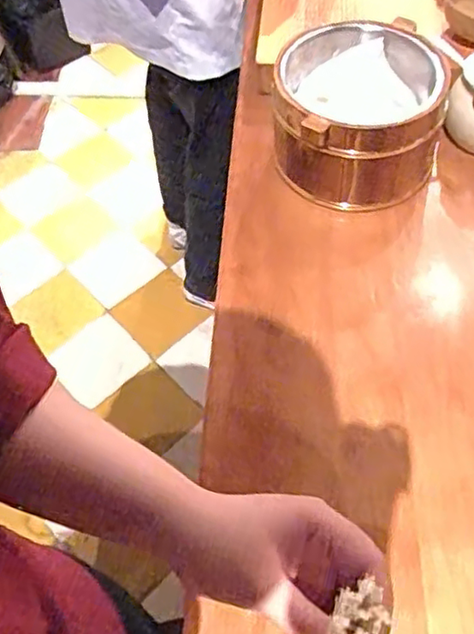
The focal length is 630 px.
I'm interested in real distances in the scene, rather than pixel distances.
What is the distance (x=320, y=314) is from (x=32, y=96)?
1.910 metres

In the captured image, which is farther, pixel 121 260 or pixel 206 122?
pixel 121 260

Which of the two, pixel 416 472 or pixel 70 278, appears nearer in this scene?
pixel 416 472

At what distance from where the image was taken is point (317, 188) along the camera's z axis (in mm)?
722

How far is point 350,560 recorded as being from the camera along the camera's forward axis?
0.335 m

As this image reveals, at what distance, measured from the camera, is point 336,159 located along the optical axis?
26.07 inches

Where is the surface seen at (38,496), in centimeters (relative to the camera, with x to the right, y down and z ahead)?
(-11.8, 10.5, 39.5)

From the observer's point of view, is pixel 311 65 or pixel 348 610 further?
pixel 311 65

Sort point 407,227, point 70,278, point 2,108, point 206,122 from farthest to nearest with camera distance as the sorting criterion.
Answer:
point 2,108
point 70,278
point 206,122
point 407,227

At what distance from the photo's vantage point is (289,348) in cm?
63.6

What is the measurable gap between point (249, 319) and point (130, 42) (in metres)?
0.695

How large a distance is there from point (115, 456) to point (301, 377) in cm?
26.8

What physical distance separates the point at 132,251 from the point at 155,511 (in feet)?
4.823

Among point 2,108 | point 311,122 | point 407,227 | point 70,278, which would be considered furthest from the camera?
point 2,108

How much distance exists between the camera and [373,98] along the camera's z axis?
2.457 ft

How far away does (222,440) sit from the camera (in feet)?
1.969

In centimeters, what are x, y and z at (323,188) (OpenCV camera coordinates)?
(10.0, -14.9, 71.4)

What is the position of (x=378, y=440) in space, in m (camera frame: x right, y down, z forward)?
(0.128, 0.110, 0.579)

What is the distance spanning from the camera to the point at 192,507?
0.373m

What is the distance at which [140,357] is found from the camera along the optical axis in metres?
1.623

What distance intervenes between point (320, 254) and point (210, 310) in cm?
97.1

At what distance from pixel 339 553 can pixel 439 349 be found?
0.329 meters

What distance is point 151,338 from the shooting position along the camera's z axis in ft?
5.569
